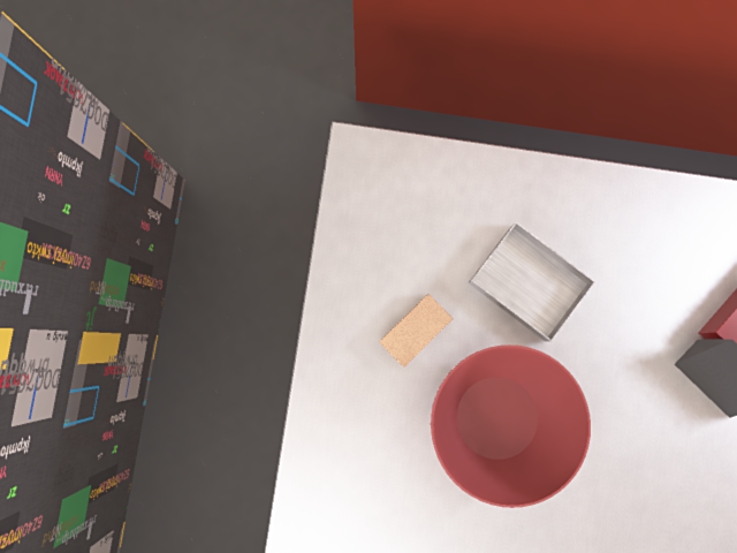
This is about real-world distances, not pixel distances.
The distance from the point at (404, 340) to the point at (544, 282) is 0.203 meters.
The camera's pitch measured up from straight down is 6°.
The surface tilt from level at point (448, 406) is 54°.
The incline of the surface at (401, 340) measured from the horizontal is 0°.
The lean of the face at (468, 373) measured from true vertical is 34°.
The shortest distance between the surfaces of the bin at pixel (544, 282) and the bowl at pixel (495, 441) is 0.038 meters.
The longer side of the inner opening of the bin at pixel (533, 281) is 0.125 meters.
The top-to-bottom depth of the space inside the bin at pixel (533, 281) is 0.029 meters.
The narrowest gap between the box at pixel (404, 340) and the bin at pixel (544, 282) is 0.050 meters.
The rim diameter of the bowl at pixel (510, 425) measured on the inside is 0.183 meters.
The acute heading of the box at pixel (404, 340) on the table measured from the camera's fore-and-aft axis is 42°.
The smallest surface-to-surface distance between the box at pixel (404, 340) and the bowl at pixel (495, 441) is 0.052 meters.
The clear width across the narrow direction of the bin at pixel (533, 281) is 0.094 meters.
